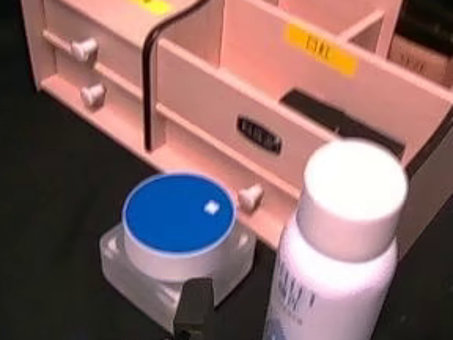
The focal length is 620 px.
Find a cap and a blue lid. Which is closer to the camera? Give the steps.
Cap: at (354, 192), depth: about 20.2 cm
Blue lid: at (180, 213), depth: about 29.9 cm
Compare the depths: 20.2 < 29.9
Closer: cap
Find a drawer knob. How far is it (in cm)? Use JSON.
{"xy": [85, 51], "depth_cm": 38.5}
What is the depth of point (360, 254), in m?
0.206
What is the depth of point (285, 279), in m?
0.222
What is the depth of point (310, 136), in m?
0.311
